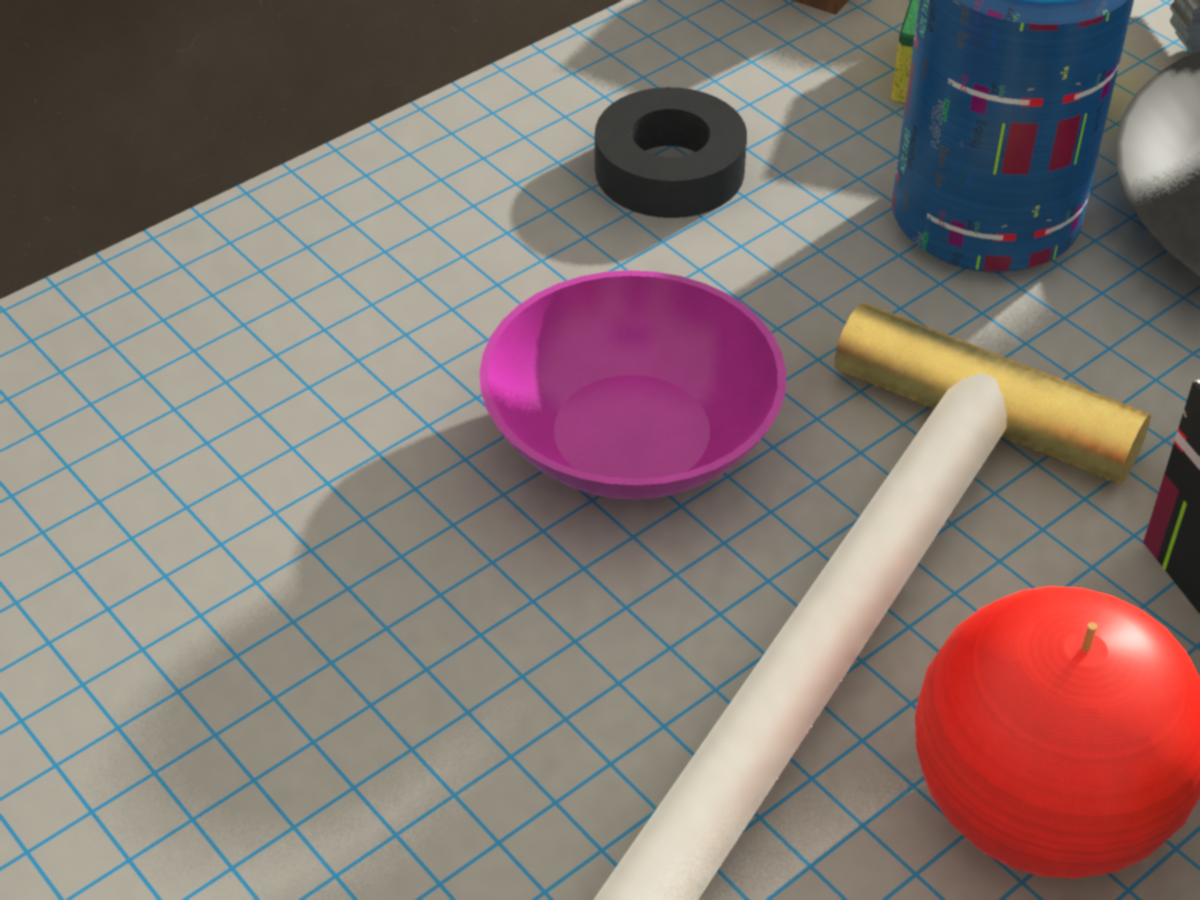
farther one between the spot at [1021, 811] and the bowl @ [632, 382]: the bowl @ [632, 382]
distance camera to the hammer @ [866, 574]: 0.63 m
nearer item, the spot at [239, 356] vs the spot at [278, 20]: the spot at [239, 356]
closer to camera (the spot at [19, 777] vs the spot at [775, 165]): the spot at [19, 777]
the bowl @ [632, 382] → the spot at [1140, 634] length: 0.23 m
further back: the spot at [1140, 634] or the spot at [1163, 171]: the spot at [1163, 171]
